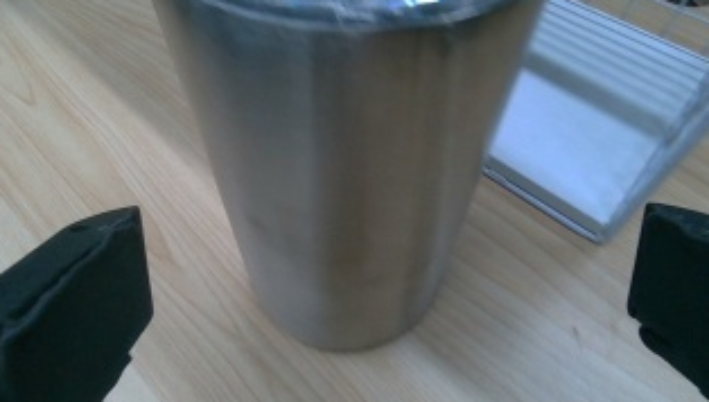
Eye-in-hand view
Pixel (199,296): less than 0.4 m from camera?
a: No
b: Yes
b
More than 0.43 m between the camera and pixel (170,346)?
a: Yes
b: No
b
Where along the depth axis is pixel (190,265), counting from the camera?
a: 0.235 m
b: 0.342 m
c: 0.498 m
a
From the camera's point of view, is pixel (509,226) or pixel (193,371) farther away?
a: pixel (193,371)
b: pixel (509,226)
b
Let me check the distance from pixel (195,236) to pixel (199,296).
a: 0.007 m
b: 0.032 m
c: 0.015 m
b
Next, the distance between pixel (509,226) and pixel (190,265).
a: 0.160 m
b: 0.091 m
c: 0.052 m
a
